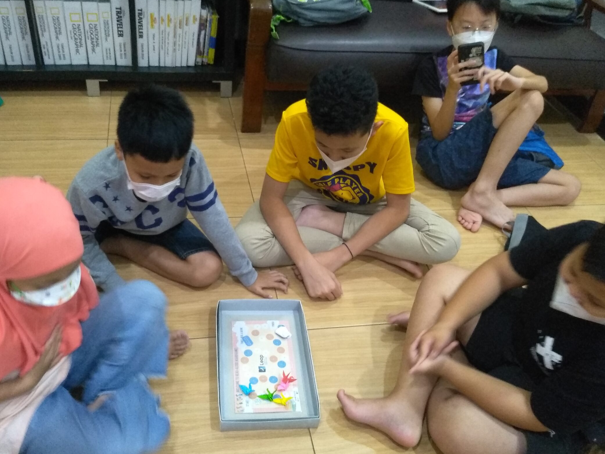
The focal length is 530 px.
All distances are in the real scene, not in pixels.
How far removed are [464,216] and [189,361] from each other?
1018 millimetres

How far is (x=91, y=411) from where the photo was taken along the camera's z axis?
969 mm

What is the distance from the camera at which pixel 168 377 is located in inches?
46.4

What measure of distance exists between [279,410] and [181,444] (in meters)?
0.22

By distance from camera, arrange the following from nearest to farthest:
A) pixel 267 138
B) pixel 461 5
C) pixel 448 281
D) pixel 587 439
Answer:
pixel 587 439
pixel 448 281
pixel 461 5
pixel 267 138

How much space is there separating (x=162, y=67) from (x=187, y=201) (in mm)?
1112

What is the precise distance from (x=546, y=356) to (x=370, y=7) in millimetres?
1526

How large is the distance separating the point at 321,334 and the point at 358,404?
233 millimetres

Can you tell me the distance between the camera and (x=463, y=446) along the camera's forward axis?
1.06 meters

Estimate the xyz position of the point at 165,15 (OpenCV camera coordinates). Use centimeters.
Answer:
(-52, -81, 199)

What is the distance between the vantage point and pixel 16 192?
726 millimetres

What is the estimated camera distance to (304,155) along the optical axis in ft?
4.50

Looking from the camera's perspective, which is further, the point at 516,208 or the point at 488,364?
the point at 516,208

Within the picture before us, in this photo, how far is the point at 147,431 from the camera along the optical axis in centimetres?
98

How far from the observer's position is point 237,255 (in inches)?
52.2

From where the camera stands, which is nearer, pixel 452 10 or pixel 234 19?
pixel 452 10

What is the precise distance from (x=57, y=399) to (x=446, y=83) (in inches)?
59.8

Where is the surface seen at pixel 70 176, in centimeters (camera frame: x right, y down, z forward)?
(-76, -17, 168)

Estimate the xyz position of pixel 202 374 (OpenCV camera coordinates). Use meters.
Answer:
(-0.23, 0.34, 1.20)

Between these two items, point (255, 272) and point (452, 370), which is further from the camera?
point (255, 272)

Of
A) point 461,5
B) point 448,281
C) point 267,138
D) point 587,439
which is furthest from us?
point 267,138

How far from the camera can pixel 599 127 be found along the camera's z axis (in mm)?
2335

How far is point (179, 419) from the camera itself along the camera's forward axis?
111cm
